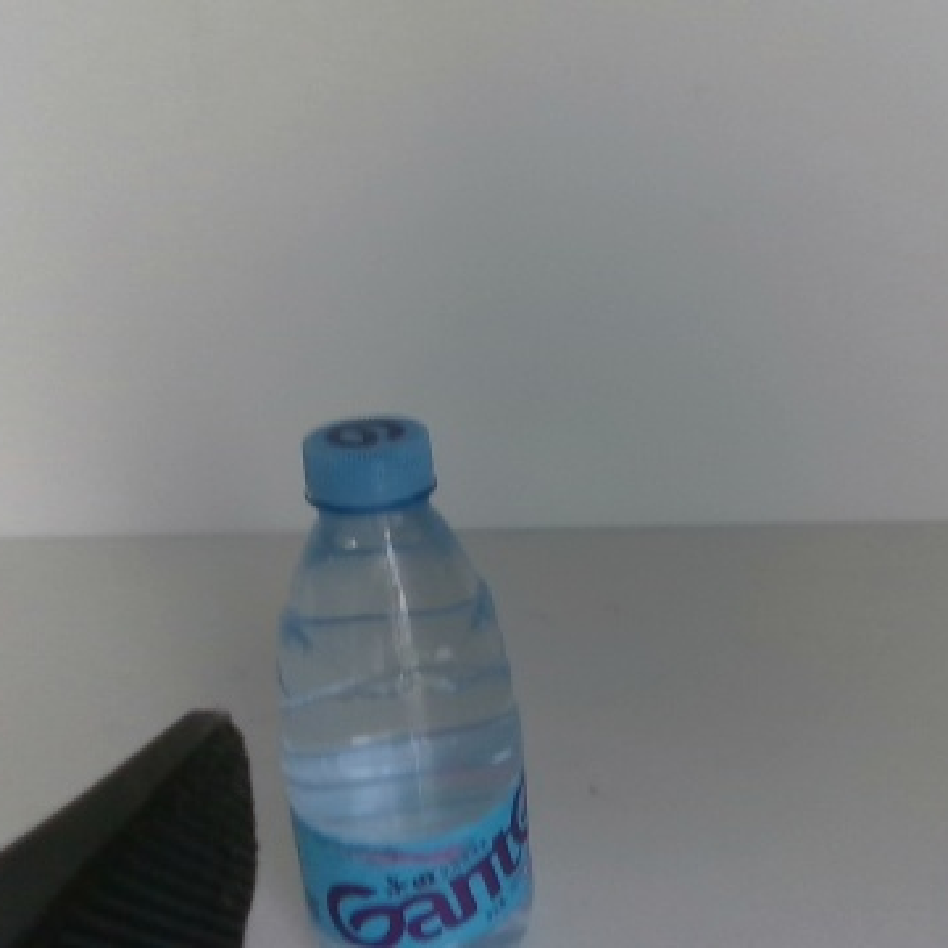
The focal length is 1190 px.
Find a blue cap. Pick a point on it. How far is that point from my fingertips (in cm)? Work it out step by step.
Where the fingertips would meet: at (607, 800), depth ≈ 11.9 cm
Blue cap: at (369, 456), depth ≈ 30.1 cm
Ahead = object depth - fingertip depth = 30.1 - 11.9 = 18.2 cm
Right of the fingertips ≈ -4.9 cm
Down from the fingertips ≈ -3.8 cm
Straight-line distance = √(ahead² + right² + down²) = √(18.2² + (-4.9)² + (-3.8)²) = 19.2 cm
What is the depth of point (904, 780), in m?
0.418
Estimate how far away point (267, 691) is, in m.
0.493
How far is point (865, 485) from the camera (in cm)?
61.7
